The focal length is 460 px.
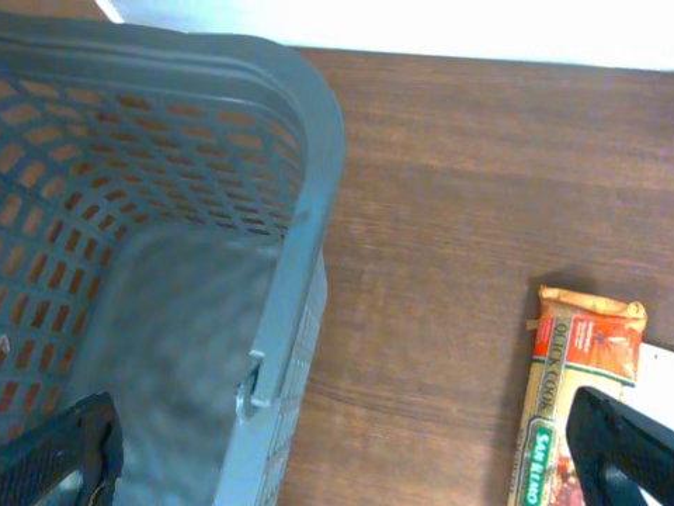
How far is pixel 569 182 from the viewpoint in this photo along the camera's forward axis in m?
0.486

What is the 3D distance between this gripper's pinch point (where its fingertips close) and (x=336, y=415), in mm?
372

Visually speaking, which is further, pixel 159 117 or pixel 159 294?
pixel 159 294

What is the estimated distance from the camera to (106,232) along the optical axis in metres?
0.469

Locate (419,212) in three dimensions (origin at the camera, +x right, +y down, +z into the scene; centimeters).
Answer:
(9.0, -4.4, 49.8)

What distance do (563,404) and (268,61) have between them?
0.358 meters

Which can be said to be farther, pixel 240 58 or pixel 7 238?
pixel 7 238

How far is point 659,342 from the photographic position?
0.425m

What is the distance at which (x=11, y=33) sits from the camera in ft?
0.858

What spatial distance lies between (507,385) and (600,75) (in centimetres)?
37.3

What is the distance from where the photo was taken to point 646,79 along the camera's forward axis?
509mm

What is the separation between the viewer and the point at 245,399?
0.600 ft

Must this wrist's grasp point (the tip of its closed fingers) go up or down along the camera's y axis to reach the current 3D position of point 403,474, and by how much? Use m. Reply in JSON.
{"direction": "down", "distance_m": 0.172}

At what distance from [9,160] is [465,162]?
0.429 meters

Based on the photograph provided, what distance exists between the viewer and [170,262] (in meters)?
0.488

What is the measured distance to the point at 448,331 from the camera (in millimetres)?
455

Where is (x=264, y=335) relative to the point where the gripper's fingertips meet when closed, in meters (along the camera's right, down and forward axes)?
(-0.031, 0.000, 0.094)

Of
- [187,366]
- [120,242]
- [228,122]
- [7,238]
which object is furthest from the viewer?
[120,242]

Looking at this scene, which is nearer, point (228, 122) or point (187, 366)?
point (228, 122)

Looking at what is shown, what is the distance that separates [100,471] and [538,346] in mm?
407

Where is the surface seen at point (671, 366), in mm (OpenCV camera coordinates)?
(301, 102, 399)

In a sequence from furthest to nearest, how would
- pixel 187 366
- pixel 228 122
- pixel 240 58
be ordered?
1. pixel 187 366
2. pixel 228 122
3. pixel 240 58

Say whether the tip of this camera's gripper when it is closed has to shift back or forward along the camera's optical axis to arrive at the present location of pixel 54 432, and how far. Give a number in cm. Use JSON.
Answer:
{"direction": "back", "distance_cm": 1.8}

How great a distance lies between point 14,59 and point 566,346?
462 mm

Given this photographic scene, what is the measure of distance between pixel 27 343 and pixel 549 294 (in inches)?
18.96

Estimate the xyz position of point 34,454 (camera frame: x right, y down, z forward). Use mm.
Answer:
(-47, 32, 72)

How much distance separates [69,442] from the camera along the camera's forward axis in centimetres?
8.0
